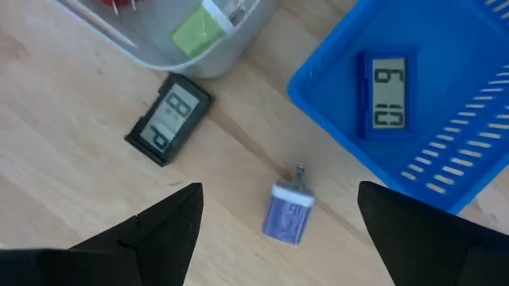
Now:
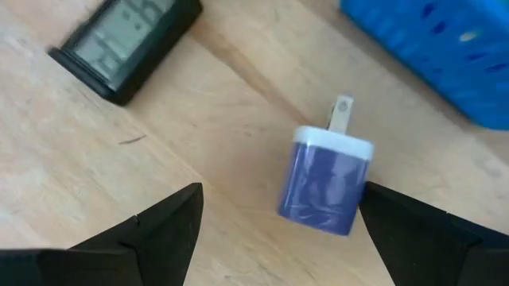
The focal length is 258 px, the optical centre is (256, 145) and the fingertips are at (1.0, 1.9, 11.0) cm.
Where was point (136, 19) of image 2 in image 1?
[174, 113]
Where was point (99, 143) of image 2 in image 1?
[157, 186]
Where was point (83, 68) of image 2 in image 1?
[144, 146]
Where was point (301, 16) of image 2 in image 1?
[278, 100]
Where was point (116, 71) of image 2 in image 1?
[164, 146]
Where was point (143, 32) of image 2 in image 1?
[180, 121]
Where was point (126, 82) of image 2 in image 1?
[172, 153]
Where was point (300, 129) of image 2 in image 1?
[274, 187]
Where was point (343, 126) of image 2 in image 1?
[299, 183]
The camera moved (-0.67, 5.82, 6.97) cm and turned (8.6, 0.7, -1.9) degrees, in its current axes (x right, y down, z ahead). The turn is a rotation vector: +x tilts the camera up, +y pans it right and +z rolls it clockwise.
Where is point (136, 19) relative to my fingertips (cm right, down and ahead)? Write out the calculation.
In image 1: (174, 113)
Lens distortion: small
Without the rotation = (174, 113) rotated by (-8.6, -0.7, 1.9) degrees = (172, 149)
Disparity in y = 149 - 19 = 130 px
Pixels from centre = 149 - 145 = 4 px
Depth = (focal length * move down - pixels from centre * move ahead) / disparity = (258 * 5.82 - 4 * 6.97) / 130 = (1501.56 - 27.88) / 130 = 1473.68 / 130 = 11.3 cm
Right of the camera = (x - centre x) * depth / focal length = (136 - 256) * 11.3 / 258 = -5.3 cm
Down from the camera = (y - centre y) * depth / focal length = (19 - 145) * 11.3 / 258 = -5.5 cm
Offset = (right, down, depth) - fingertips = (-5.3, -5.5, 11.3) - (1.0, 1.9, 11.0) = (-6.3, -7.4, 0.3) cm
Between the fingers? no
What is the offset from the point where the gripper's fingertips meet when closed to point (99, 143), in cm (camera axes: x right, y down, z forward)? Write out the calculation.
In image 1: (157, 186)
Lens distortion: small
Without the rotation = (157, 186) rotated by (-8.6, -0.7, 1.9) degrees = (148, 224)
Disparity in y = 224 - 143 = 81 px
Pixels from centre = 224 - 145 = 79 px
Depth = (focal length * move down - pixels from centre * move ahead) / disparity = (258 * 5.82 - 79 * 6.97) / 81 = (1501.56 - 550.63) / 81 = 950.93 / 81 = 11.7 cm
Right of the camera = (x - centre x) * depth / focal length = (99 - 256) * 11.7 / 258 = -7.1 cm
Down from the camera = (y - centre y) * depth / focal length = (143 - 145) * 11.7 / 258 = -0.1 cm
Offset = (right, down, depth) - fingertips = (-7.1, -0.1, 11.7) - (1.0, 1.9, 11.0) = (-8.1, -2.0, 0.7) cm
Between the fingers? no
